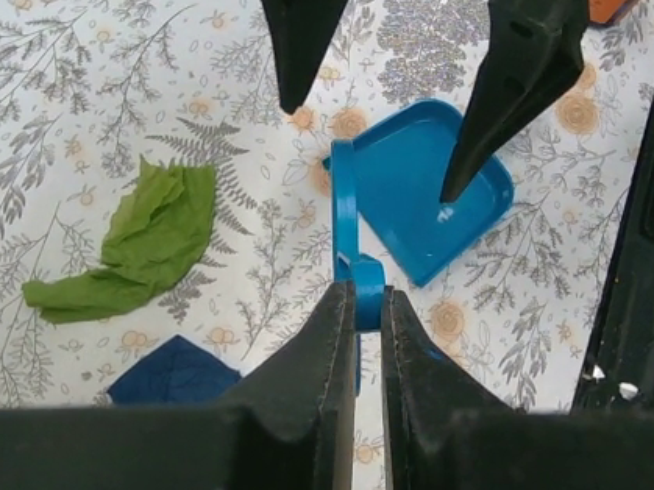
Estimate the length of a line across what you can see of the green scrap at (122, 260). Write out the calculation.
Real span ≈ 14.9 cm
Opposite edges: (65, 321), (210, 167)
Span in the image = √((210 − 65)² + (321 − 167)²) = 212 px
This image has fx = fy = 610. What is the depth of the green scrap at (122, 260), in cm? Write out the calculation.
Distance = focal length × real span ÷ span in the image = 610 × 14.9 ÷ 212 = 42.9 cm
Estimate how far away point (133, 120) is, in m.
0.470
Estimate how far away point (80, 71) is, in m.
0.472
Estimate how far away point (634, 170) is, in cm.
53.5
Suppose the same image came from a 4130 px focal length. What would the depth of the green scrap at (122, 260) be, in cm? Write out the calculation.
Distance = focal length × real span ÷ span in the image = 4130 × 14.9 ÷ 212 = 290.3 cm
